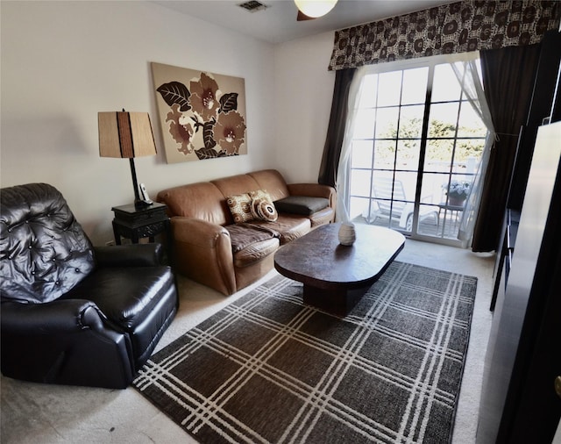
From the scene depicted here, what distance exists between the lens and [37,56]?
217cm

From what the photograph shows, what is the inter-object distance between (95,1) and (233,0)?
117cm

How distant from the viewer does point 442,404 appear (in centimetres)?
154

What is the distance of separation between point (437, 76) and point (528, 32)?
2.68ft

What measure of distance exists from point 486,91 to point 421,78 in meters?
0.73

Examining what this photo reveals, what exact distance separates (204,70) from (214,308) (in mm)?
2596

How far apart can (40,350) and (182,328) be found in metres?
0.84

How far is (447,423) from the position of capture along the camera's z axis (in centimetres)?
144

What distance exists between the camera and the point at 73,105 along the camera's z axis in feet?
7.88

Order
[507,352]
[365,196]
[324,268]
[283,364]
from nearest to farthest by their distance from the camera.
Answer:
[507,352] → [283,364] → [324,268] → [365,196]

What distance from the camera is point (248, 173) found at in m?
4.07

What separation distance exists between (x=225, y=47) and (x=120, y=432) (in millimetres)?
3772

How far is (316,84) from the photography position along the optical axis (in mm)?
4102

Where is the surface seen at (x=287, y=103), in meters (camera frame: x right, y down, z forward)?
(0.11, -1.76, 4.41)

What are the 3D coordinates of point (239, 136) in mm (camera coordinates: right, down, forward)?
(-534, -1120, 3895)

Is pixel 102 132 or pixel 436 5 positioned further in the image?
pixel 436 5

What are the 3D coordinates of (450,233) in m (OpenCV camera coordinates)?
(2.12, 0.15, 3.71)

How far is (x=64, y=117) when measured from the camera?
236 centimetres

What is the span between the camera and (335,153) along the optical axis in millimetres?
4074

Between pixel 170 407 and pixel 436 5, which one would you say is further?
pixel 436 5

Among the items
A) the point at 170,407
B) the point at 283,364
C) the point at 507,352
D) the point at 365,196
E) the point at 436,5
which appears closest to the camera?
the point at 507,352

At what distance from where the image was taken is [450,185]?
140 inches

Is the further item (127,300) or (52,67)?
(52,67)
